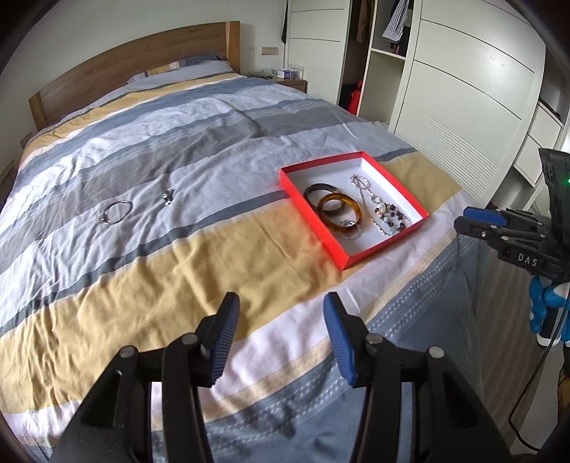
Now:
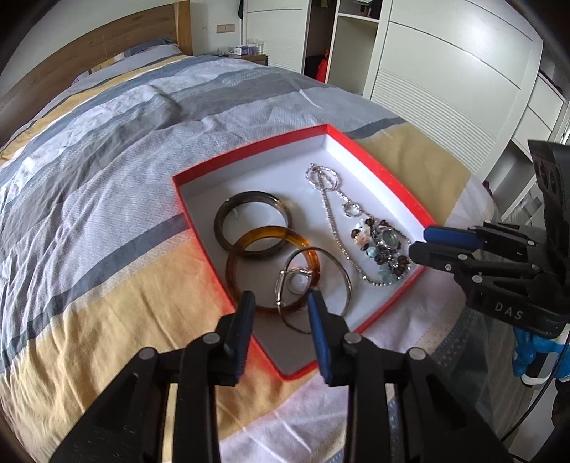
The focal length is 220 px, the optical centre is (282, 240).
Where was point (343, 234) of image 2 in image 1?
[370, 210]
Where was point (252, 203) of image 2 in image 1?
[321, 190]
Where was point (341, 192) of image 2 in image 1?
[369, 190]
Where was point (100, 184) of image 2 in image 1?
[210, 166]
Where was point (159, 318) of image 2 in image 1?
[273, 238]
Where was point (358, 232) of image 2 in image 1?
[378, 210]
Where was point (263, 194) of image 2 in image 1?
[328, 186]
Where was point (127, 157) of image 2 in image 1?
[231, 153]
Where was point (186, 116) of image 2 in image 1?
[266, 132]
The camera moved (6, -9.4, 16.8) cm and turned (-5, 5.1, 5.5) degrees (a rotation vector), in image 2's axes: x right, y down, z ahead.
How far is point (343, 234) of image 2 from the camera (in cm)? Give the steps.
Same point in image 1: (370, 210)
Lens distortion: too large to triangulate
Depth ≈ 21.4 cm
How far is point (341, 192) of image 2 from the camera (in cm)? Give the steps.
Same point in image 1: (369, 190)
Lens distortion: too large to triangulate
Depth ≈ 24.4 cm
